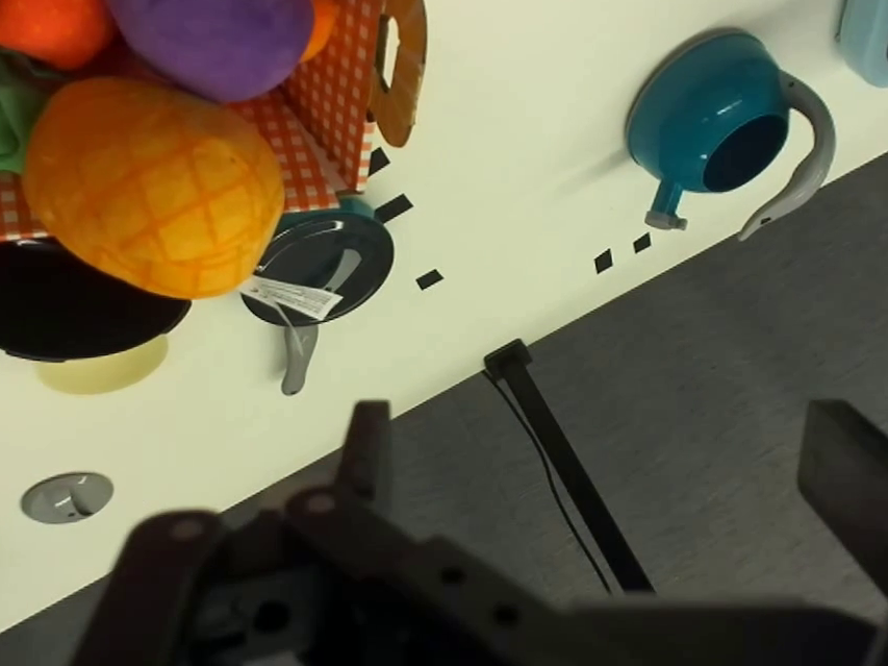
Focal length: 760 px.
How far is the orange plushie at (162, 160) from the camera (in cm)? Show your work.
Physical size: about 7.6 cm
Opposite edges: (112, 275), (191, 95)
Size in pixels = sqrt((191 - 112)^2 + (275 - 95)^2) = 197 px
Distance from the camera = focal length * physical size / size in pixels = 760 * 7.6 / 197 = 29.3 cm
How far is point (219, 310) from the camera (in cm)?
57.6
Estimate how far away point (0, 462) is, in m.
0.611
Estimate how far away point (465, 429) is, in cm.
118.8
